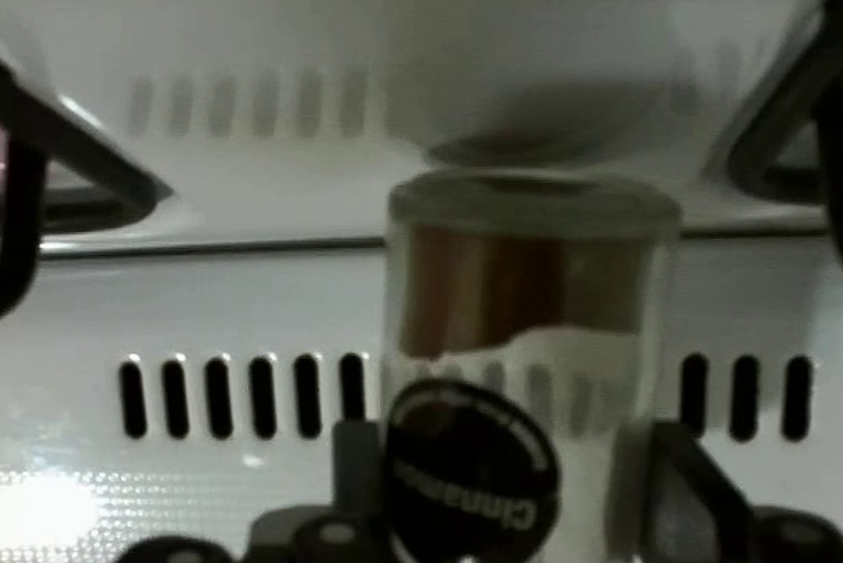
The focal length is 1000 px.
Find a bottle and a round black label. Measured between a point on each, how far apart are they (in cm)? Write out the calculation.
Bottle: at (535, 349), depth ≈ 13.8 cm
Round black label: at (474, 479), depth ≈ 14.2 cm
Offset across the image ≈ 2.0 cm
Depth offset = 14.2 - 13.8 = 0.4 cm
Distance = √(offset across the image² + depth offset²) = √(2.0² + 0.4²) = 2.0 cm
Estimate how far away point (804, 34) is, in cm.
12.1
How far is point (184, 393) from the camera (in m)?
0.240
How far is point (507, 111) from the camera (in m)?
0.145
